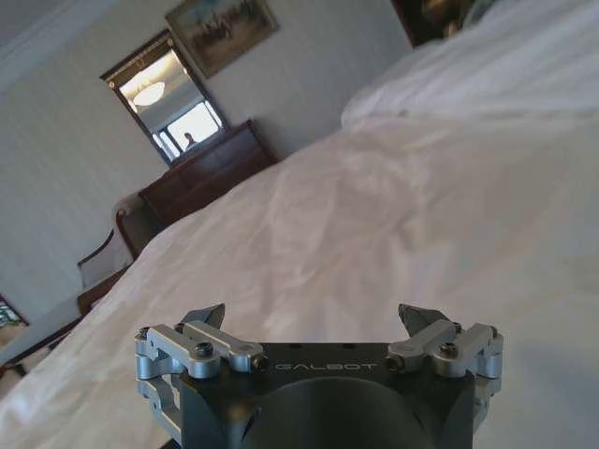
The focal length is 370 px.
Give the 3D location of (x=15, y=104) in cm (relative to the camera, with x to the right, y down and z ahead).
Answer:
(-255.2, -113.3, 331.7)

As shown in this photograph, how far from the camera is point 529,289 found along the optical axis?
233mm

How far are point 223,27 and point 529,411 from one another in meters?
3.62

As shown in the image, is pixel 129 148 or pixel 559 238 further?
pixel 129 148

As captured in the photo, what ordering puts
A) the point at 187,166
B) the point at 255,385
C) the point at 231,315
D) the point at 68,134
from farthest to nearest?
1. the point at 68,134
2. the point at 187,166
3. the point at 231,315
4. the point at 255,385

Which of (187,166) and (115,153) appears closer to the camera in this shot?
(187,166)

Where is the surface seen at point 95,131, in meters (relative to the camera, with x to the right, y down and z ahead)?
(-1.869, -0.909, 3.415)

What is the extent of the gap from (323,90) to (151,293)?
3026mm

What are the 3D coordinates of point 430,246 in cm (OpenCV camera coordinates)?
(12.0, 1.6, 32.4)

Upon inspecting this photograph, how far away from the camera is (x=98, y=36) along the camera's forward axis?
318.2cm

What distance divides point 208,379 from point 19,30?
399.5 cm

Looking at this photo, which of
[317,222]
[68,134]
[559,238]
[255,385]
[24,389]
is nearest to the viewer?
[255,385]

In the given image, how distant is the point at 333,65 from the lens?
10.915ft

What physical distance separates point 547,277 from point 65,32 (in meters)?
4.02

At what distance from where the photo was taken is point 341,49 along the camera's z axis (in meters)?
3.29

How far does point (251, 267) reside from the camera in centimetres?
59.1

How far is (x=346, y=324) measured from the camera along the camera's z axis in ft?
1.03

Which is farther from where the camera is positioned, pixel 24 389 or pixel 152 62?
pixel 152 62

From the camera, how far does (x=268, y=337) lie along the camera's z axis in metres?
0.38

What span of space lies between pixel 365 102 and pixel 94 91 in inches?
119.62

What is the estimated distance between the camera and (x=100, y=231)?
145.88 inches

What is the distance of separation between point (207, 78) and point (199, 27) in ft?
1.37

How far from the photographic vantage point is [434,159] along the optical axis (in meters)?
0.53
